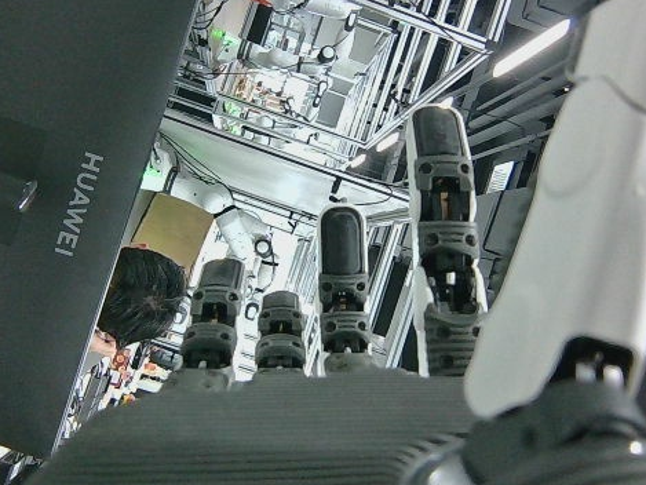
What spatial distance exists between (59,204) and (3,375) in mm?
182

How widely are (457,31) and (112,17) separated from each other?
1833 millimetres

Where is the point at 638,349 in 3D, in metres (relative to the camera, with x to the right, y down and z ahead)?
(0.046, 0.016, 0.096)

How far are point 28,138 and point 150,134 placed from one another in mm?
121

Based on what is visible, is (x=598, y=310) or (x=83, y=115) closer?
(x=598, y=310)

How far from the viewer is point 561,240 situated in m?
0.09

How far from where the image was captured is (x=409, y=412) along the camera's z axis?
109 millimetres

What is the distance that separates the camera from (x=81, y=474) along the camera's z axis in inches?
3.64

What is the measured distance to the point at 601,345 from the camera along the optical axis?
85 millimetres

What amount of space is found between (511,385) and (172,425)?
52 millimetres

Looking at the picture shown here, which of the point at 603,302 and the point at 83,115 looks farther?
the point at 83,115

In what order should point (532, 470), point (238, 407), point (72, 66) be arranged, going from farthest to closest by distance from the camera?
point (72, 66)
point (238, 407)
point (532, 470)

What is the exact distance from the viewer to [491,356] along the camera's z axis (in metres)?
0.10

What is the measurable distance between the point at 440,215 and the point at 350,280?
70mm

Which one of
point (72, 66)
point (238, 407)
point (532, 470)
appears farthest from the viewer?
point (72, 66)

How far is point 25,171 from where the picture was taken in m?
0.62

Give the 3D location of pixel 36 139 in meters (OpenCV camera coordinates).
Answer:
(-0.285, -0.102, 0.622)

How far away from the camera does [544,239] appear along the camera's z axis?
92 millimetres

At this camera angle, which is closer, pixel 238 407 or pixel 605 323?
pixel 605 323

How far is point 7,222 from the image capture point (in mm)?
624

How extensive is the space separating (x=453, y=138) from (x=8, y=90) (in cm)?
56.0

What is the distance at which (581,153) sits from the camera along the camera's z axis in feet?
0.30

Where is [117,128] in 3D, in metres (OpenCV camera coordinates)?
(-0.205, -0.114, 0.627)
